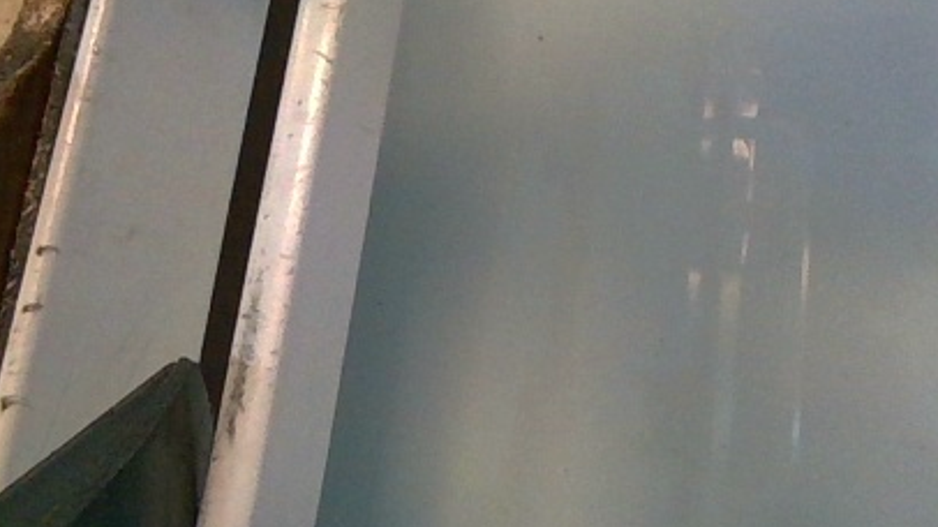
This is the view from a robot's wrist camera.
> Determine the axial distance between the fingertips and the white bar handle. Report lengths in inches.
Counting only the direction the gripper points, the white bar handle is ahead of the jaw tips by 0.4 in.
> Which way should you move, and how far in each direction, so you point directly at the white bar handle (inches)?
The in-plane displacement between the gripper axis and the white bar handle amounts to 1.0 in to the left and 1.2 in up.
